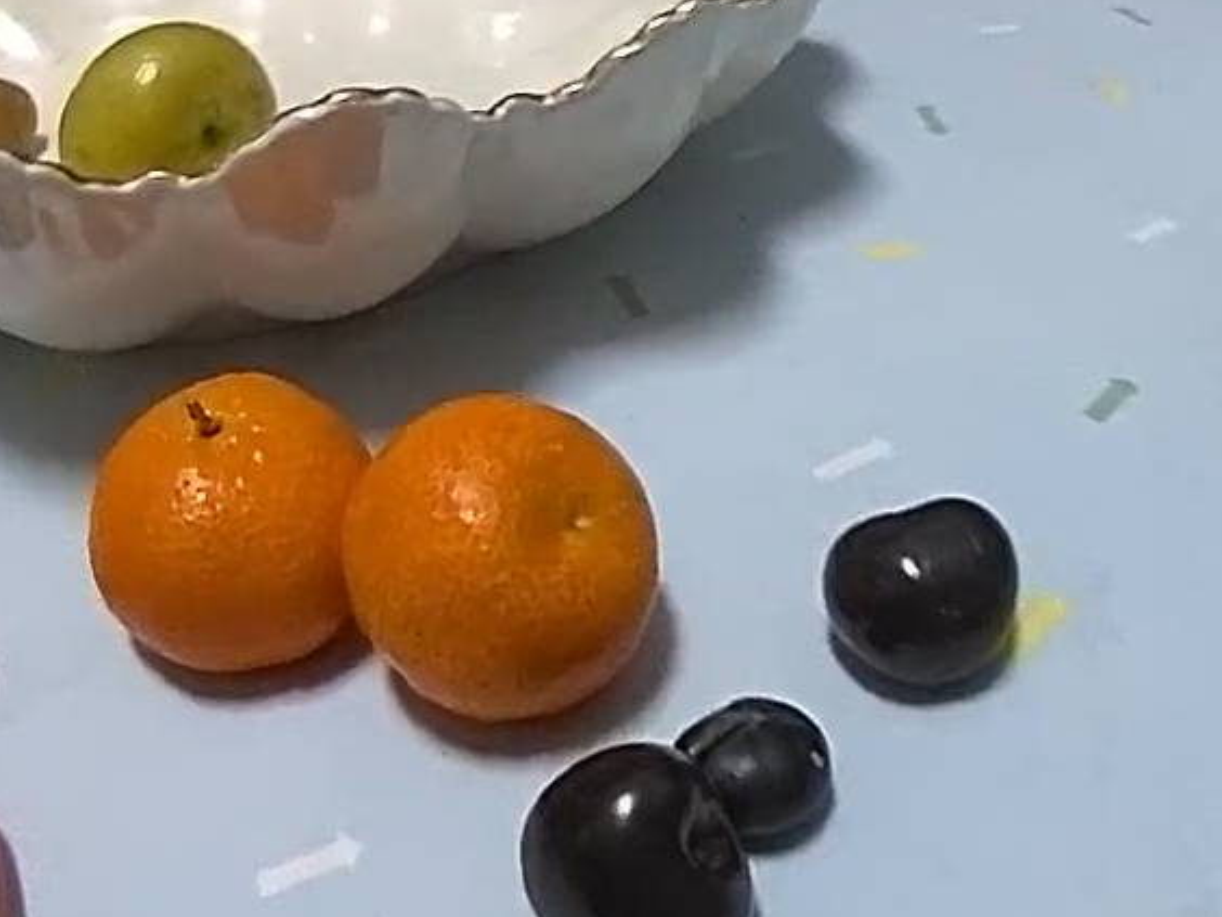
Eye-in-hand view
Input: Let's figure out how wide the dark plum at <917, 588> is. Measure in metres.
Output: 0.03 m
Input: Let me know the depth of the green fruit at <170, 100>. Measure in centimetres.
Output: 23 cm
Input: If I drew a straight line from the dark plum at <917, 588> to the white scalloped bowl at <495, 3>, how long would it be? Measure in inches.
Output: 10 in
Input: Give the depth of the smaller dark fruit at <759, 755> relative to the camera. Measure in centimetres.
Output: 17 cm
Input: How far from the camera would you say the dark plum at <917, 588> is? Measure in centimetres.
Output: 18 cm
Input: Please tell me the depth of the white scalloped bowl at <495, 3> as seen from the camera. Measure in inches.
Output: 14 in
